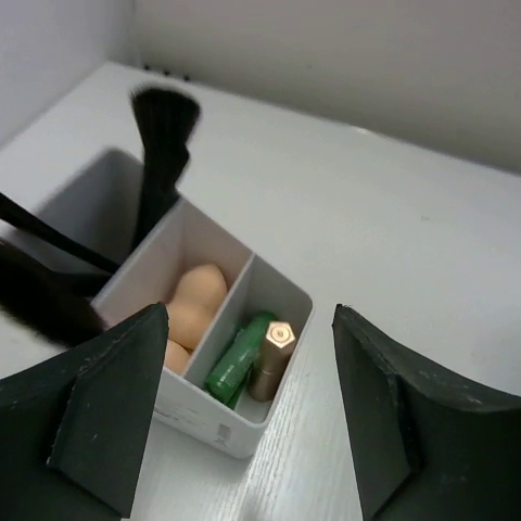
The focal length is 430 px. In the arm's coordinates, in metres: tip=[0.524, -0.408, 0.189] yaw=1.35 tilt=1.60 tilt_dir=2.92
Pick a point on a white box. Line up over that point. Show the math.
White box: pixel (232, 429)
Spot straight below the gripper: (242, 432)
Offset right in the image ≈ -0.005 m
Offset up in the image ≈ 0.003 m
Image right, in the arm's axes = (cos(yaw), sin(yaw)) = (cos(1.35), sin(1.35)) = (0.219, 0.976)
Image up, in the arm's axes = (-sin(yaw), cos(yaw)) = (-0.976, 0.219)
Move = offset right * image right + offset up * image up = -0.005 * (0.219, 0.976) + 0.003 * (-0.976, 0.219) = (-0.004, -0.004) m
New position = tip + move = (0.524, -0.408) + (-0.004, -0.004) = (0.520, -0.412) m
Distance to move = sqrt((-0.004)^2 + (-0.004)^2) = 0.006 m
Lined up already (within 0.02 m)? 0.006 < 0.02, so yes
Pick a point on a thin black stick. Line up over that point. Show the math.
Thin black stick: pixel (42, 233)
Spot straight below the gripper: (242, 432)
Offset right in the image ≈ -0.102 m
Offset up in the image ≈ 0.064 m
Image right, in the arm's axes = (cos(yaw), sin(yaw)) = (cos(1.35), sin(1.35)) = (0.219, 0.976)
Image up, in the arm's axes = (-sin(yaw), cos(yaw)) = (-0.976, 0.219)
Move = offset right * image right + offset up * image up = -0.102 * (0.219, 0.976) + 0.064 * (-0.976, 0.219) = (-0.085, -0.086) m
New position = tip + move = (0.524, -0.408) + (-0.085, -0.086) = (0.439, -0.494) m
Distance to move = sqrt((-0.085)^2 + (-0.086)^2) = 0.121 m
Lined up already (within 0.02 m)? 0.121 >= 0.02, so no
